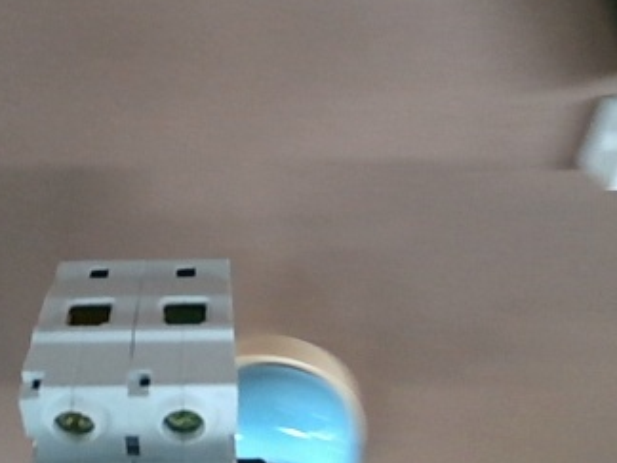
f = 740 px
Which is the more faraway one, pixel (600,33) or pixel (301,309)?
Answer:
Pixel (301,309) sits farther back.
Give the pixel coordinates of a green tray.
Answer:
I don't see the green tray anywhere in the frame.
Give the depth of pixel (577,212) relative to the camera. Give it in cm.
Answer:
That's 23.5 cm.
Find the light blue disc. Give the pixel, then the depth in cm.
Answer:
(317,429), 23.1 cm
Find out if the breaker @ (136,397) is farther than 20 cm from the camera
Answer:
nope
